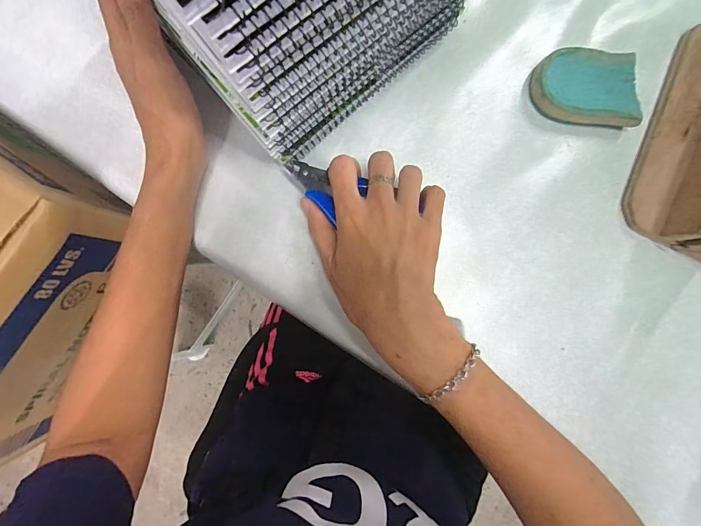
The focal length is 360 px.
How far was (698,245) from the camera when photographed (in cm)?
29.4

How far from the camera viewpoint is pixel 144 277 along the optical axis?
0.269 metres

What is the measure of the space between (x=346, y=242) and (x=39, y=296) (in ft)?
0.862

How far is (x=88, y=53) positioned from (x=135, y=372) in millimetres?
266

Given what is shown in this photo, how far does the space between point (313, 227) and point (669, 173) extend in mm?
303

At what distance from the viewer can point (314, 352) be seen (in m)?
0.473

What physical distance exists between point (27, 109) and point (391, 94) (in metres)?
0.301

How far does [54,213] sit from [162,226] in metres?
0.082

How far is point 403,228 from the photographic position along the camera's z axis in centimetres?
25.1

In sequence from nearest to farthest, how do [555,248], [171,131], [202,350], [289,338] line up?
[171,131] < [555,248] < [289,338] < [202,350]

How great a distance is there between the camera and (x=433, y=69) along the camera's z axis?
31.4 cm

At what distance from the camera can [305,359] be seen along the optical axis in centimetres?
46.8

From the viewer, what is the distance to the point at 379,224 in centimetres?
25.1

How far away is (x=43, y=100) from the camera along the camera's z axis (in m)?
0.300

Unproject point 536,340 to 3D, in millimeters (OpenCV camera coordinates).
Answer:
(157, 66, 307)

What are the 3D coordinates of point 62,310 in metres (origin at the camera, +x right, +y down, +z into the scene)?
(-0.269, 0.044, 0.339)

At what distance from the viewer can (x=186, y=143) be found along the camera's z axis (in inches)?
10.07

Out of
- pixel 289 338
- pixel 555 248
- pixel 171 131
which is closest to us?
pixel 171 131

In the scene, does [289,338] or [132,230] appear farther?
[289,338]

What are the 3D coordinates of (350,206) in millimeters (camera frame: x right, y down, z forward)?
(0, -40, 258)

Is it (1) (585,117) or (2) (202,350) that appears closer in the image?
(1) (585,117)

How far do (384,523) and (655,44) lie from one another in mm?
461
